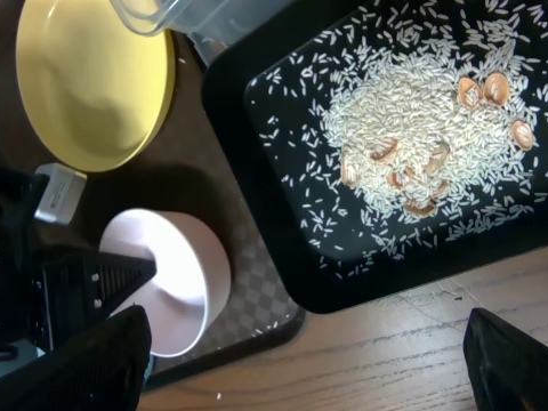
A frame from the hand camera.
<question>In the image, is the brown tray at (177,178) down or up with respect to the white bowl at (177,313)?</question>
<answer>up</answer>
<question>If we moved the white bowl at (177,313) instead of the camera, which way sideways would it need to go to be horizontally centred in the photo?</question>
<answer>right</answer>
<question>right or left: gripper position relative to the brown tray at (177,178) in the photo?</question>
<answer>right</answer>
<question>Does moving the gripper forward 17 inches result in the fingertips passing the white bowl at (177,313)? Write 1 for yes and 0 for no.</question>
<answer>1</answer>
